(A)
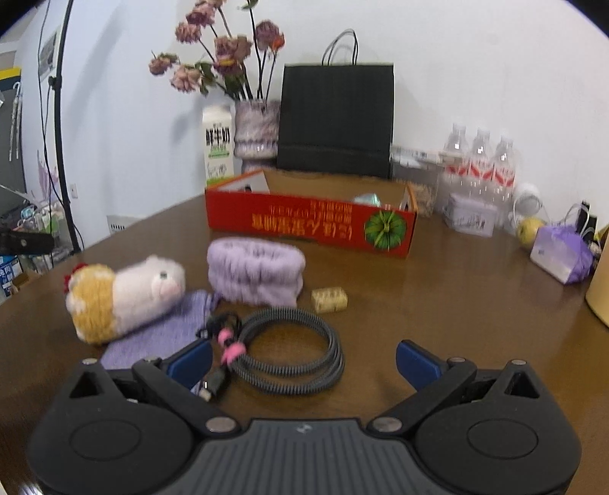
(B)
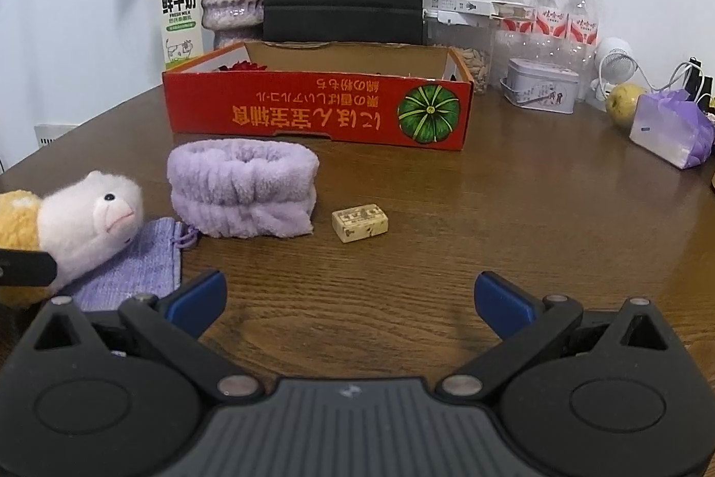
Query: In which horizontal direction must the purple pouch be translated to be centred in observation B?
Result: Left.
